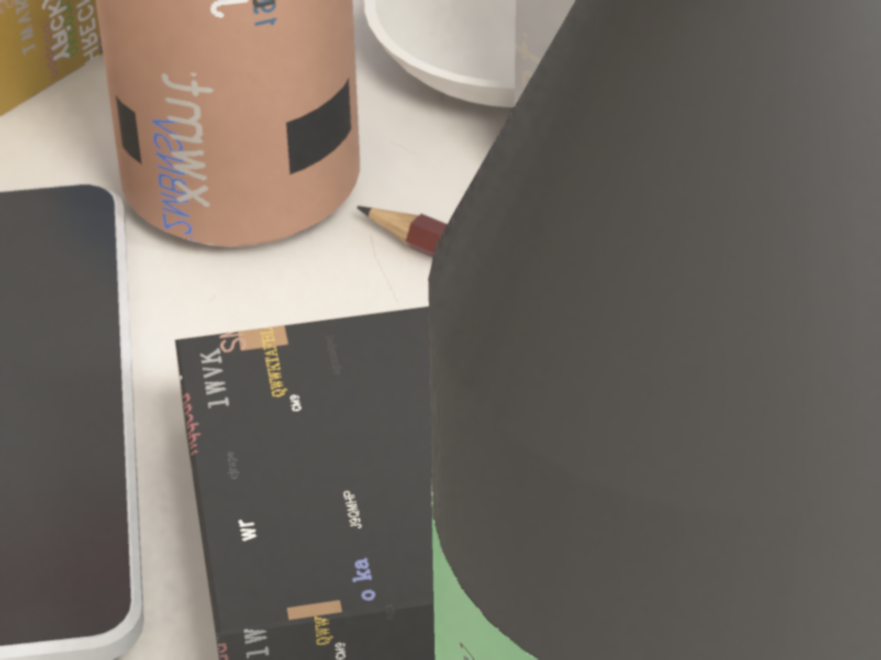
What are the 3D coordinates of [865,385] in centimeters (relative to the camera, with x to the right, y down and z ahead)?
(4.7, 0.6, 24.8)

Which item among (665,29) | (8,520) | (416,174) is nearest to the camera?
(665,29)

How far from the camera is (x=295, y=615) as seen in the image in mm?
447

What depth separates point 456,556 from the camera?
0.949ft

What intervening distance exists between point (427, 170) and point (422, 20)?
0.200 ft

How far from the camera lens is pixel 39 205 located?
577mm

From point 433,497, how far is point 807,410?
6.6cm

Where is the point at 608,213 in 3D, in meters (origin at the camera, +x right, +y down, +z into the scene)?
(0.018, -0.013, 0.247)

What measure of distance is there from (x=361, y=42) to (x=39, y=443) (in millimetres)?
183

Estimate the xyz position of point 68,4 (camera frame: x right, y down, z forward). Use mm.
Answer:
(-102, -90, 620)

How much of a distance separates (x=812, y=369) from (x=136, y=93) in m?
0.328

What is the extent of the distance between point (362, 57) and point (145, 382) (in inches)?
5.59

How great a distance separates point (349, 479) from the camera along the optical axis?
475 millimetres

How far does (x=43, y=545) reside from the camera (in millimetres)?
490

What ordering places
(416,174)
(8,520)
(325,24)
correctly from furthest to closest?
1. (416,174)
2. (325,24)
3. (8,520)

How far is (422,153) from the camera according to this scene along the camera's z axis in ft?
1.985

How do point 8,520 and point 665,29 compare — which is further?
point 8,520

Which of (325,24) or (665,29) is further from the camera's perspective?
(325,24)

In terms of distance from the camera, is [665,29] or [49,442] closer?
[665,29]

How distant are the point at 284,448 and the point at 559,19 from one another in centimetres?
12.8

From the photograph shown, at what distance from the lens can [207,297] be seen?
562 millimetres

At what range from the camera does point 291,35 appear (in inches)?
20.97

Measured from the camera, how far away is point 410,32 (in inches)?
24.94
